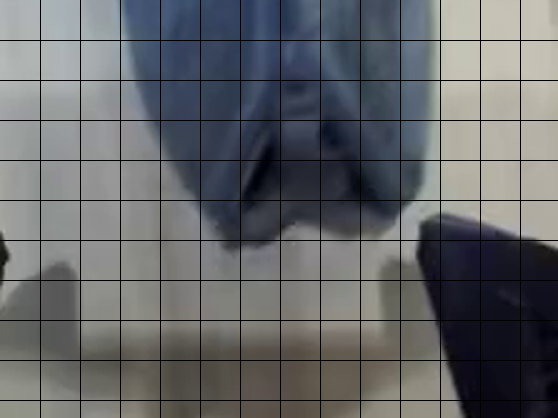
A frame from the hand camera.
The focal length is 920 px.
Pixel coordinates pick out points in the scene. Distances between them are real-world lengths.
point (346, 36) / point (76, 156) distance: 4.3 in.
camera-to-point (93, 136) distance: 11.3 in.
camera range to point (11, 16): 11.3 in.
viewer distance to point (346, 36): 8.5 in.
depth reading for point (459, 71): 11.7 in.
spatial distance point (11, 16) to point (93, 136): 1.9 in.
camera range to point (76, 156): 11.3 in.
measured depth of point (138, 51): 10.2 in.
